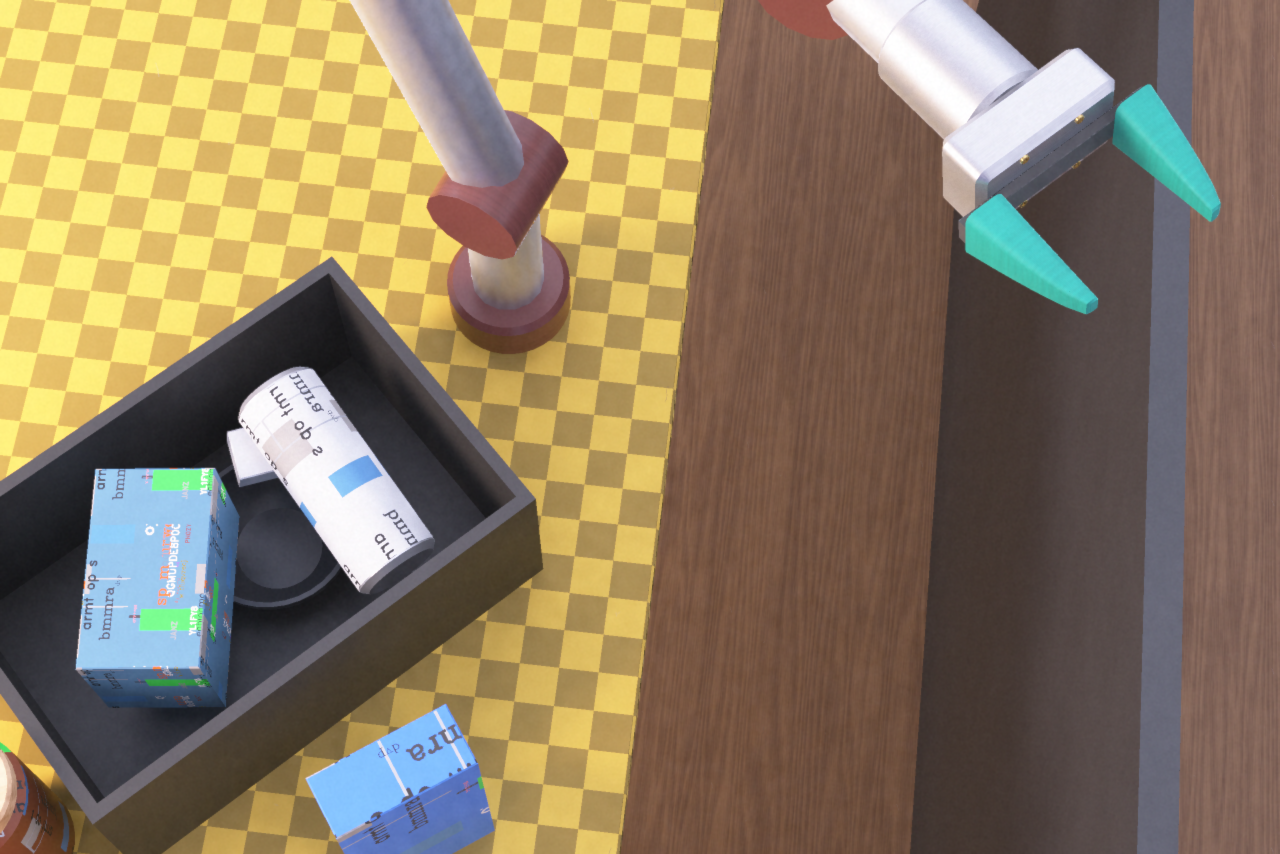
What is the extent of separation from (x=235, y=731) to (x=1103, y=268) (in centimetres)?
59.6

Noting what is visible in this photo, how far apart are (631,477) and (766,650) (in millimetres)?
838

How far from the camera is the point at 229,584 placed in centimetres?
127.0

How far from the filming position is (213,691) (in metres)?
1.226

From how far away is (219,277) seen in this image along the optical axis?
1414 millimetres

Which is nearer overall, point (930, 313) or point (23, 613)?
point (23, 613)

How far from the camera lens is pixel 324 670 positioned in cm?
120.8

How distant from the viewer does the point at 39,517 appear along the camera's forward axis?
1273 millimetres

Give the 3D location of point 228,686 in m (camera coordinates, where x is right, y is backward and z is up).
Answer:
(-0.250, -1.300, -0.157)

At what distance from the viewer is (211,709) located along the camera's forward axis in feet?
4.248

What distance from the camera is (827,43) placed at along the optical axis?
2450 millimetres

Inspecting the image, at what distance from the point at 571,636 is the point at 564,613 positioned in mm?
15

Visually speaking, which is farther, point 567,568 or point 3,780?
point 567,568

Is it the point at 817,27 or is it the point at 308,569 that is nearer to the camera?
the point at 817,27

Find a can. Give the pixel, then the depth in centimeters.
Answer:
[336,479], 123.4 centimeters

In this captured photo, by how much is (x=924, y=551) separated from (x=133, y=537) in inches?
45.36

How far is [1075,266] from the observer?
4.750 feet

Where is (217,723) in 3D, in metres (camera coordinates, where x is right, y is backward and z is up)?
(-0.231, -1.171, -0.162)
